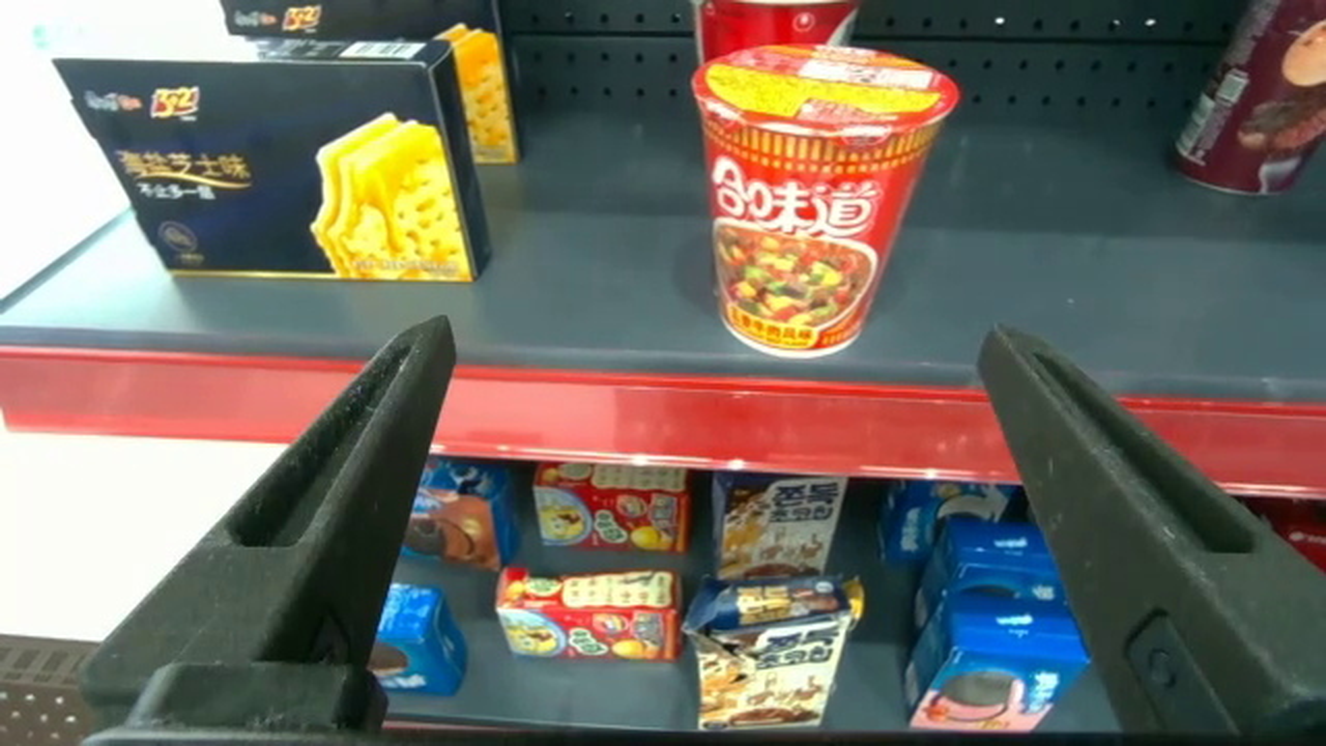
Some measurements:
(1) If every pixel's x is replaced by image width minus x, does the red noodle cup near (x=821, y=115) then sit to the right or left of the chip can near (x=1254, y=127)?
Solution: Right.
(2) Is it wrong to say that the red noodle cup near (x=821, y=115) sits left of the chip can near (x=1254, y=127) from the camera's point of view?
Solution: No.
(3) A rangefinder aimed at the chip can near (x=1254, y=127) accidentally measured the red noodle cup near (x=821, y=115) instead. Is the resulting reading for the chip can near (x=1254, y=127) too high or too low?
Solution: Too low.
